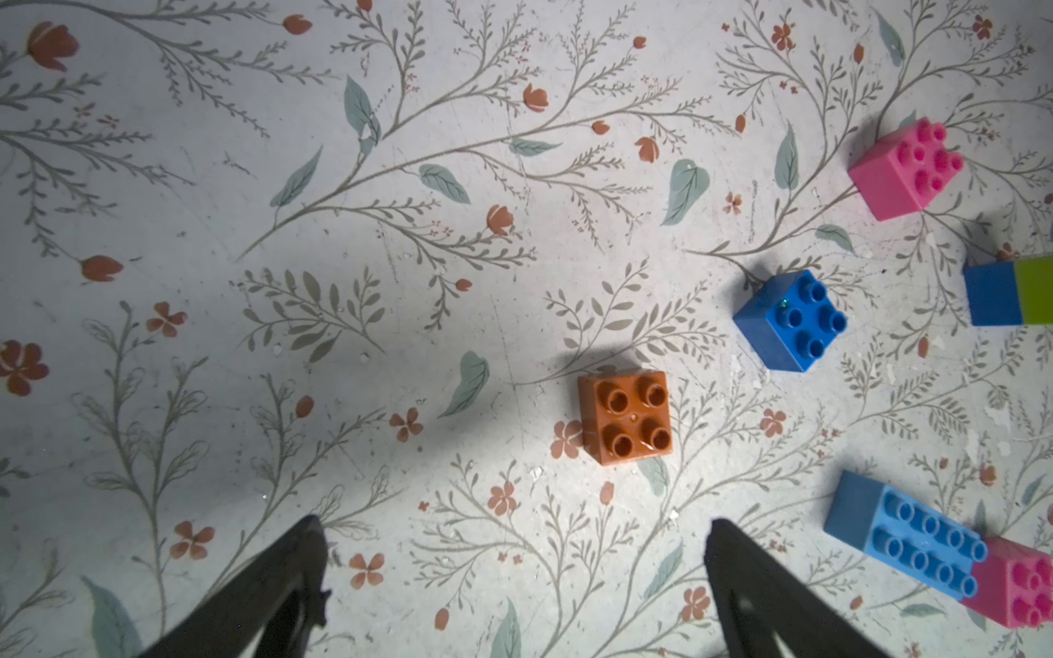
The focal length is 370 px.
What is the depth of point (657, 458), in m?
0.169
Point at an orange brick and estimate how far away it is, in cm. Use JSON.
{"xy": [623, 398], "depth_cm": 14.3}
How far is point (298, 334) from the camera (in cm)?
14.2
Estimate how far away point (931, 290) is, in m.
0.202
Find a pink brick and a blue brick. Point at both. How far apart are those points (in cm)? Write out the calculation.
Pink brick: pixel (908, 168), depth: about 17.5 cm
Blue brick: pixel (875, 519), depth: about 17.0 cm
Offset in the image plane: about 15.6 cm
Depth offset = 17.5 - 17.0 = 0.5 cm
Distance = sqrt(offset in the image plane^2 + depth offset^2) = sqrt(15.6^2 + 0.5^2) = 15.6 cm
